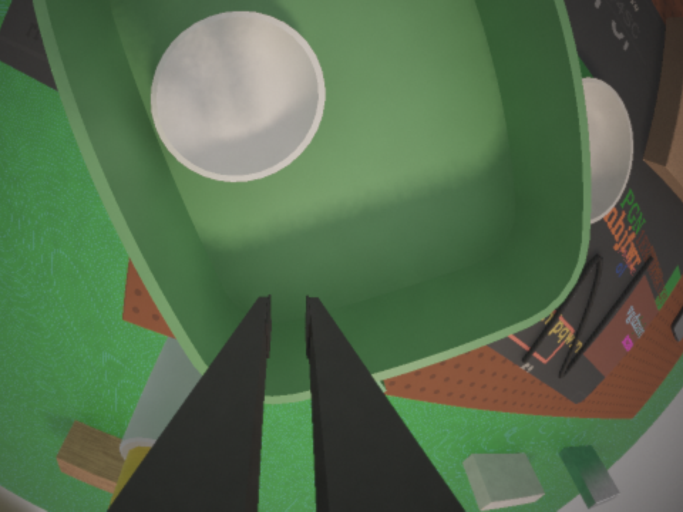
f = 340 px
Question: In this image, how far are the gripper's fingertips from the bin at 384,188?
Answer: 3.9 in

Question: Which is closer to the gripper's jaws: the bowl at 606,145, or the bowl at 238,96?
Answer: the bowl at 238,96

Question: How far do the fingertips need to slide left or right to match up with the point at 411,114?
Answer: right by 2.6 in

